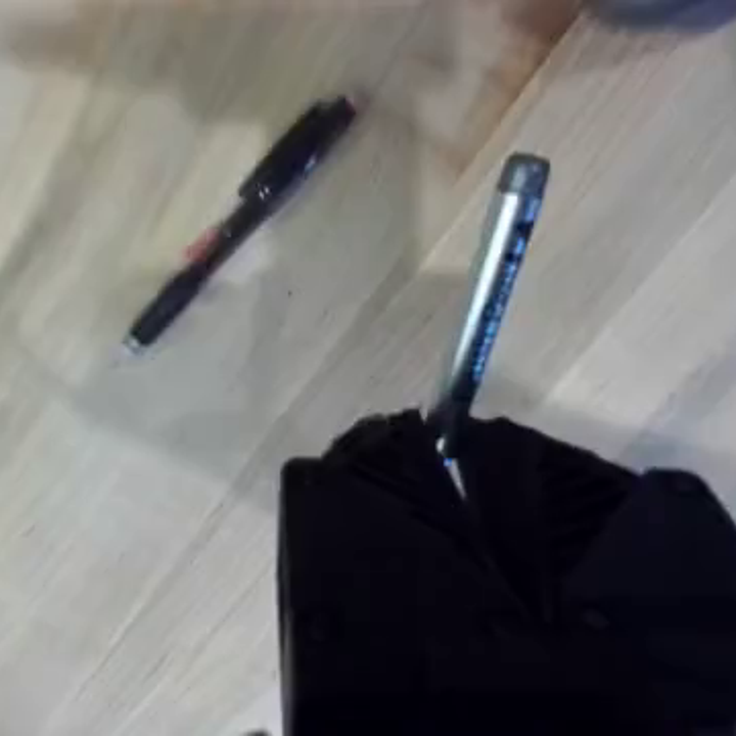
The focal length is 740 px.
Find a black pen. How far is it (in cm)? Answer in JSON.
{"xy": [297, 154], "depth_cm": 28.7}
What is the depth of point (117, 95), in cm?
28.8
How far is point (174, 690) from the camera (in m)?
0.39
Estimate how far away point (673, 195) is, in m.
0.30
